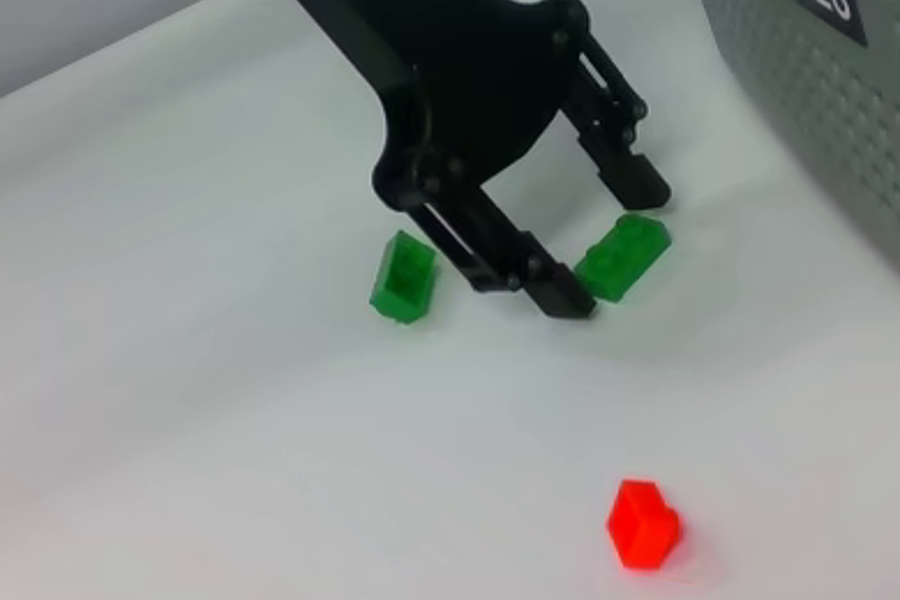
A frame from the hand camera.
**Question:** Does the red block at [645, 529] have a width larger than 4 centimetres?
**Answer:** no

